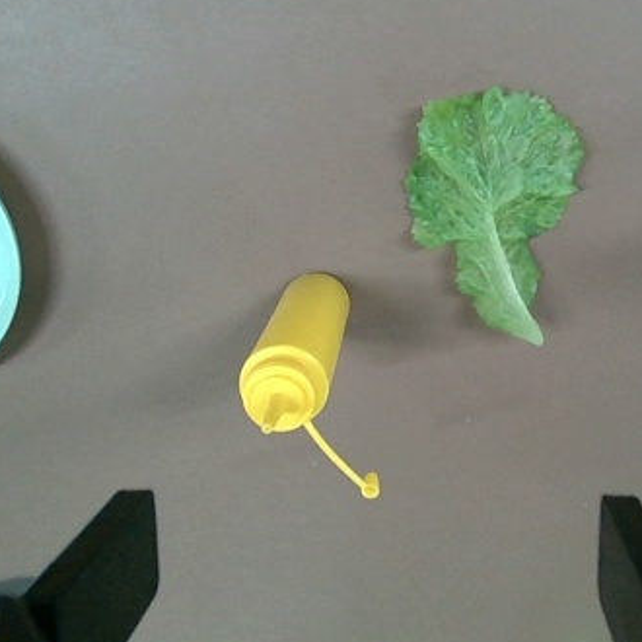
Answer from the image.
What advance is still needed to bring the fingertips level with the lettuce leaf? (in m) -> About 0.336 metres.
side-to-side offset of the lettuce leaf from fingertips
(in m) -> 0.051 metres right, approximately.
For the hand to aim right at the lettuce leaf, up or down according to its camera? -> Looks like up.
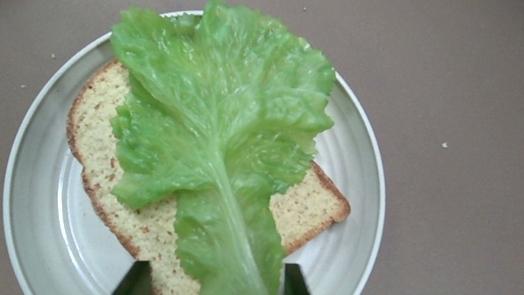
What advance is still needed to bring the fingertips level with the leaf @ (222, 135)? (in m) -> About 0.010 metres.
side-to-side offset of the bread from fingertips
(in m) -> 0.063 metres left, approximately.
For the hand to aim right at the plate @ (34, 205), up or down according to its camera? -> Looks like up.
